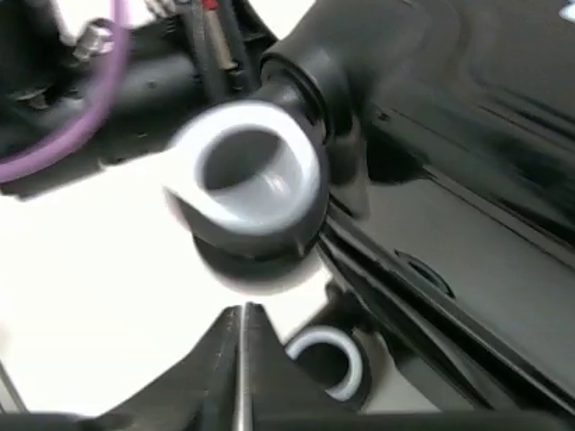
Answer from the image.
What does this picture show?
A blurry close-up shows a dark object with white-rimmed round parts, next to black equipment with a purple cable, against a bright white surface.

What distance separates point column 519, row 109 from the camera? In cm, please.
16.6 cm

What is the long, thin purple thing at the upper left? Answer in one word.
Cable

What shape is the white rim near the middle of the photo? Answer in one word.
Round

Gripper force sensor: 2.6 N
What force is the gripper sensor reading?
2.6 N

